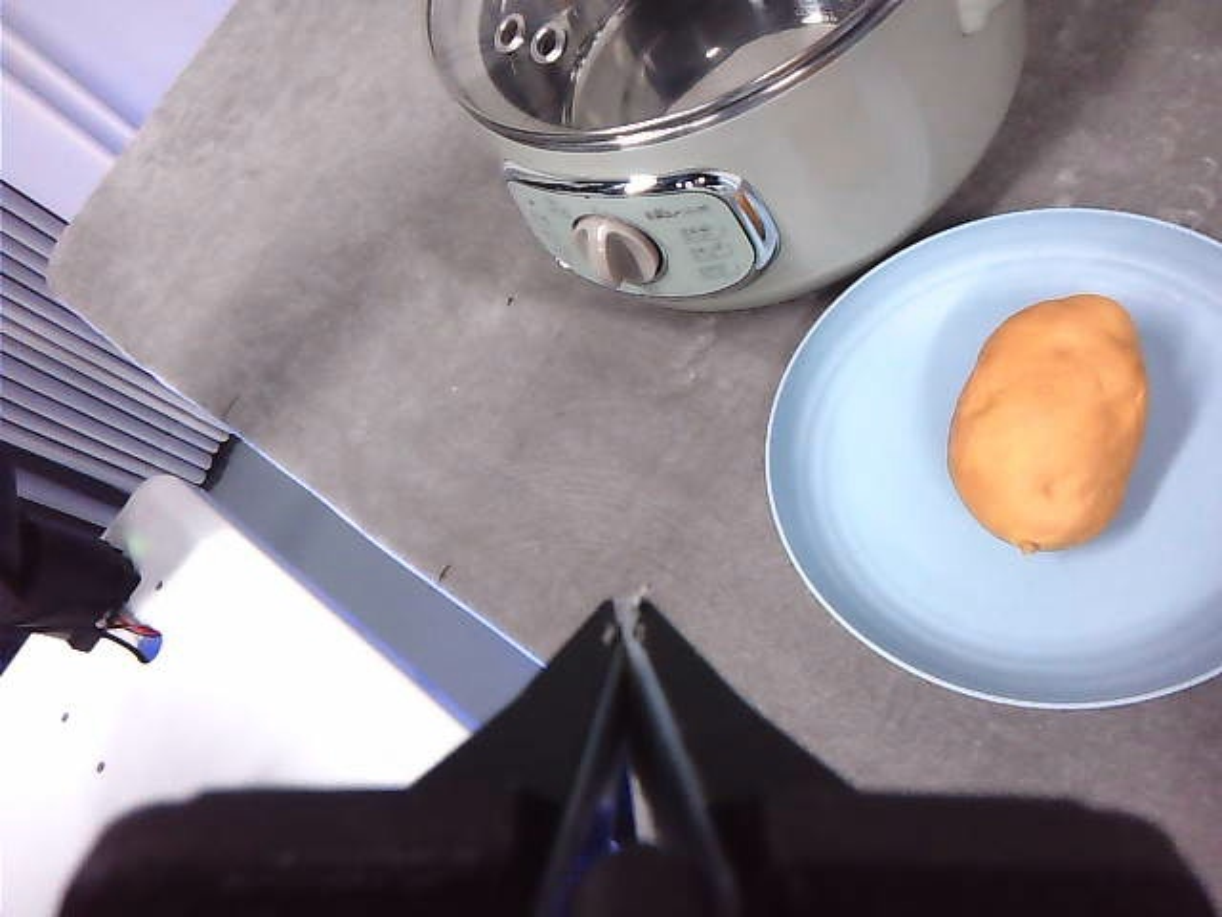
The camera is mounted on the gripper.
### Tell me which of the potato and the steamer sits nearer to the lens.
the potato

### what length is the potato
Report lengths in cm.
9.3 cm

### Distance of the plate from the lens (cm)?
36.0 cm

